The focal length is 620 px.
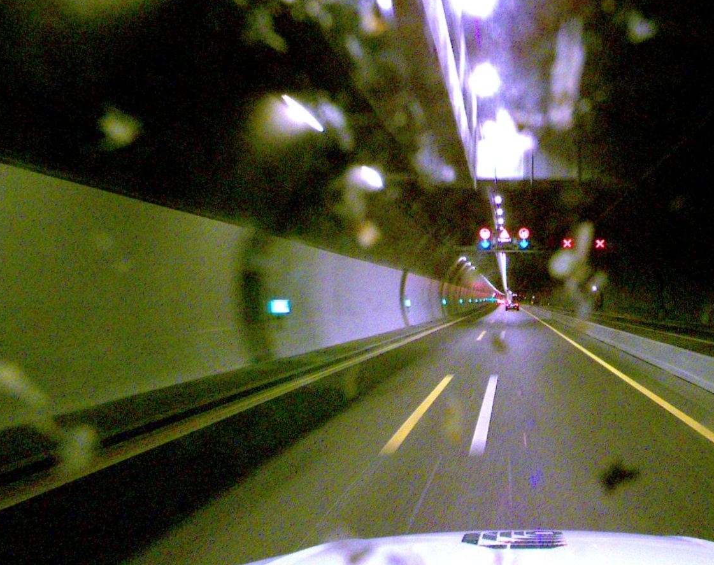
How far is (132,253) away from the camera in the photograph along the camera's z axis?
35.8 ft

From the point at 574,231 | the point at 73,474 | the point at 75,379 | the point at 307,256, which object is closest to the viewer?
the point at 73,474

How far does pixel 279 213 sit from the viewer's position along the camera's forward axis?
15.8m

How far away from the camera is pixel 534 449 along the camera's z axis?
604cm

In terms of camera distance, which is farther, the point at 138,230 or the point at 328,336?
the point at 328,336

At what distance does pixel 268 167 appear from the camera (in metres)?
14.0

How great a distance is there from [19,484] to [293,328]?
11743 millimetres

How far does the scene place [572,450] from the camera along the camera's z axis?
583cm

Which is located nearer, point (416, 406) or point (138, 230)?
point (416, 406)

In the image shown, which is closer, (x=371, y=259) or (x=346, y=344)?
(x=346, y=344)

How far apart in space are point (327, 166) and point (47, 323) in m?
8.72

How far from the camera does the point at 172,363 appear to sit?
38.2ft

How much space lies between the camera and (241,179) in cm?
1327

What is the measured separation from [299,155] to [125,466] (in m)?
9.50

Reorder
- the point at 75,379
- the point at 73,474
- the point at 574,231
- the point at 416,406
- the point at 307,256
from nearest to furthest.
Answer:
the point at 73,474, the point at 416,406, the point at 75,379, the point at 307,256, the point at 574,231

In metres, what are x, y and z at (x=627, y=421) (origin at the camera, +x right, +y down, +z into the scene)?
(3.30, 1.68, 7.00)

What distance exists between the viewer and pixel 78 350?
957 cm

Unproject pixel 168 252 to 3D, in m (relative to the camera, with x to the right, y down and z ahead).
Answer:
(-3.10, -0.51, 11.85)

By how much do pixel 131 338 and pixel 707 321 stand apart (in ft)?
95.9

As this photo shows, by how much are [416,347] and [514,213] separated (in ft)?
90.3

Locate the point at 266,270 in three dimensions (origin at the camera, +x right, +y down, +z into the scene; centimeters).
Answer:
(-204, -30, 1609)

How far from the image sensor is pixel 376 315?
2752cm

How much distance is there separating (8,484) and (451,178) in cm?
1552
